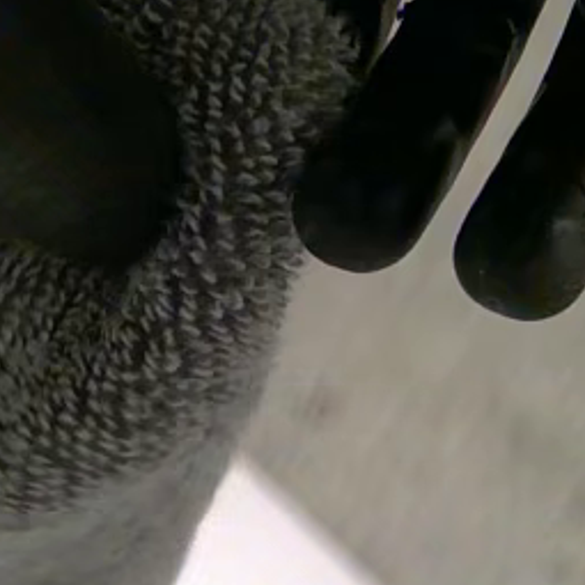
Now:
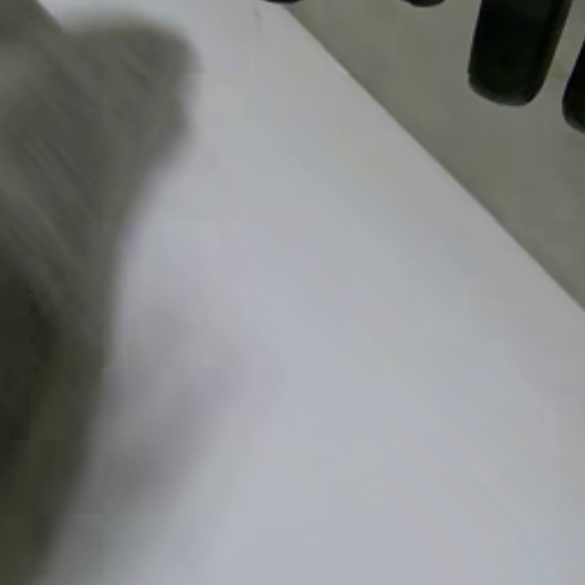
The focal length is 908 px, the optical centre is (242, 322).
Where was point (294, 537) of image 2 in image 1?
out of view
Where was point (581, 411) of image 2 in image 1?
out of view
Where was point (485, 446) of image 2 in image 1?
out of view
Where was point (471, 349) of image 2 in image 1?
out of view
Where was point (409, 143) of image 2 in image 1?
out of view
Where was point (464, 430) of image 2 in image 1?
out of view
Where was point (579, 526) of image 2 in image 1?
out of view
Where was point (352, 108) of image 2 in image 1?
out of view
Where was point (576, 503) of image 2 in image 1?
out of view
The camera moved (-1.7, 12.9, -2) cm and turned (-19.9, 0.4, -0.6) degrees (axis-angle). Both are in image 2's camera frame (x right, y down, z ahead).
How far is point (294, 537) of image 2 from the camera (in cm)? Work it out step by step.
In image 1: out of view, so can't triangulate
Depth by eye ≈ 33.4 cm
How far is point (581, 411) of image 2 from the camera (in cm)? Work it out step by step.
In image 1: out of view, so can't triangulate
Depth by eye ≈ 60.1 cm
